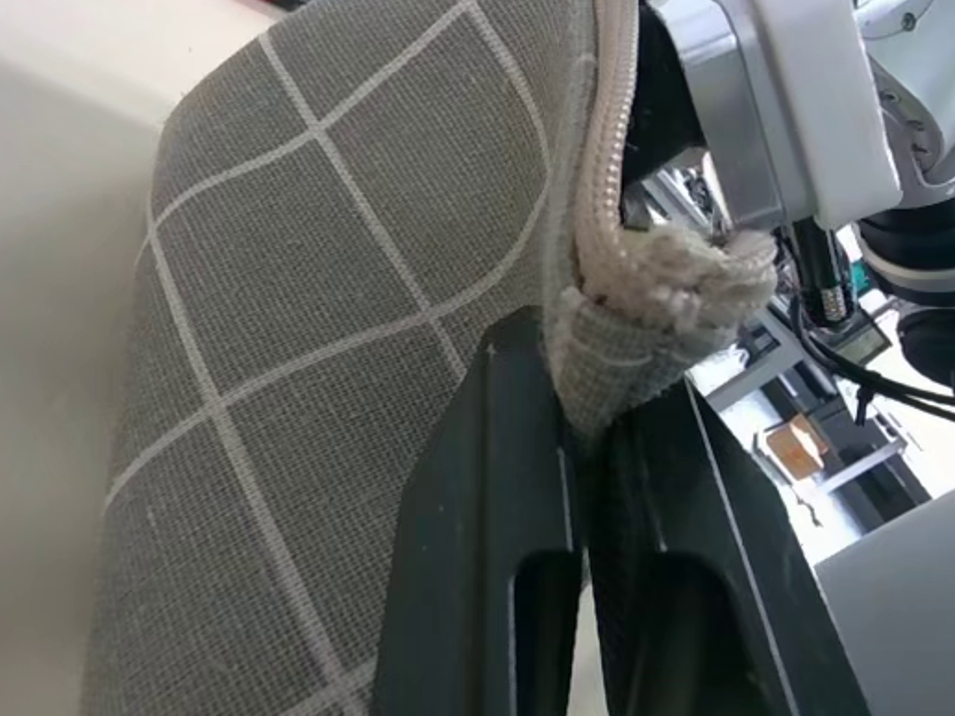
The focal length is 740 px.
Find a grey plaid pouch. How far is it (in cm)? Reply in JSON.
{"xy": [339, 261], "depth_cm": 11.8}
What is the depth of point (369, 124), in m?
0.13
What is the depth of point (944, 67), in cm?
19.1
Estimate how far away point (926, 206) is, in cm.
24.2
